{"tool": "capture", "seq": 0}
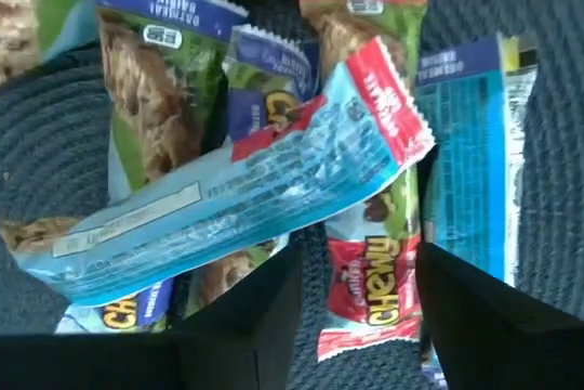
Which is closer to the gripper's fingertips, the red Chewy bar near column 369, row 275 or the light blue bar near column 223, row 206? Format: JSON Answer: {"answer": "red Chewy bar"}
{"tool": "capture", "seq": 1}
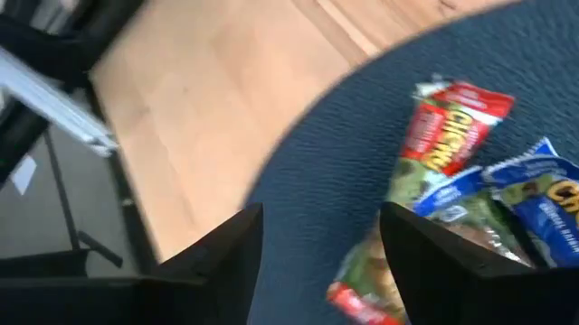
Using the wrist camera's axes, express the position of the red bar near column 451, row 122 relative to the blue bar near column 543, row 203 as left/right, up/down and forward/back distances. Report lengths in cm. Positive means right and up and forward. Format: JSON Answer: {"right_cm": -2.7, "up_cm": 3.7, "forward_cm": 2.1}
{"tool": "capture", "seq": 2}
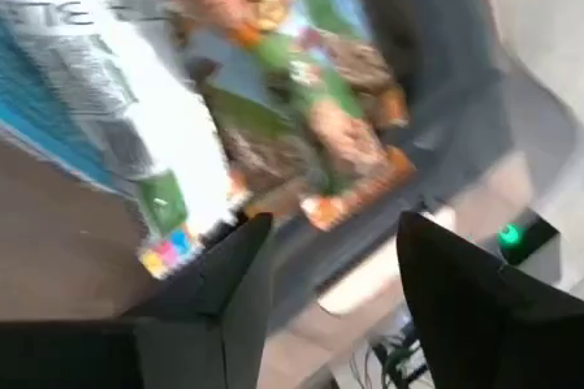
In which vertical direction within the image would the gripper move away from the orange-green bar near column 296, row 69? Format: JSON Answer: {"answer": "down"}
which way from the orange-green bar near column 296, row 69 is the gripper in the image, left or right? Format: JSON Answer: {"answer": "right"}
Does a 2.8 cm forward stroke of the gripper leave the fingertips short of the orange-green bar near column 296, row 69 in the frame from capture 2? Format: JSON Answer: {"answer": false}
